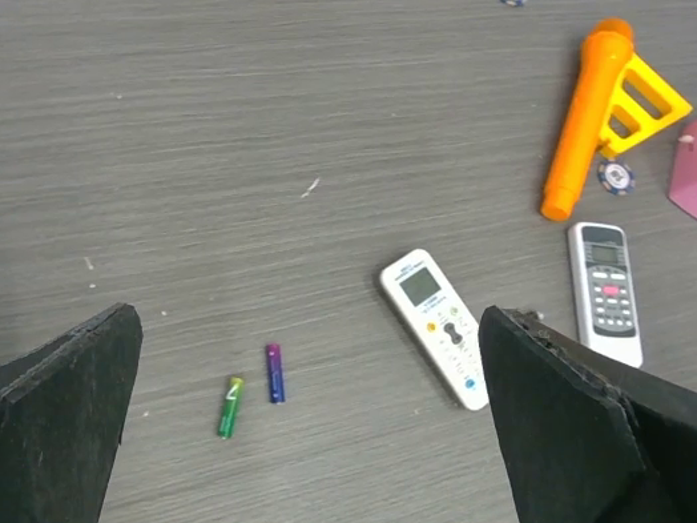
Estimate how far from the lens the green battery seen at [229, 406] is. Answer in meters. 0.415
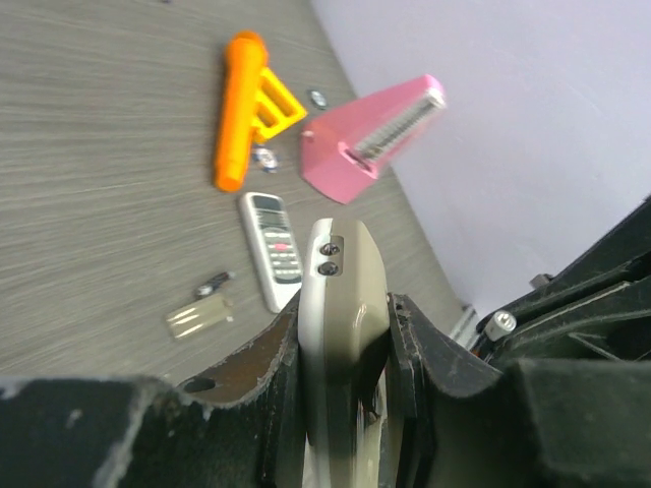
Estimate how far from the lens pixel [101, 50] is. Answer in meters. 0.430
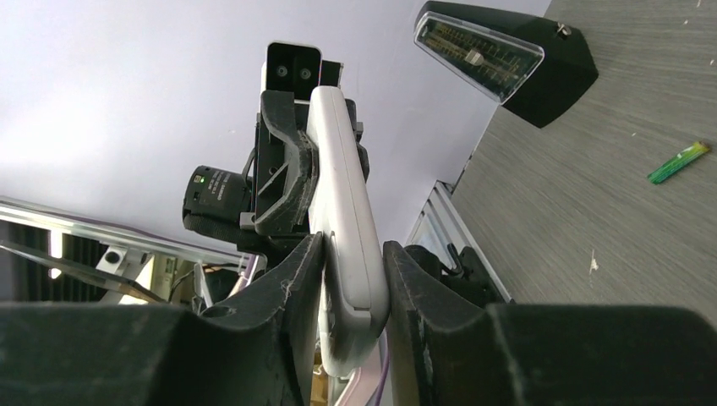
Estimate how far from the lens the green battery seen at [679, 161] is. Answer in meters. 0.285
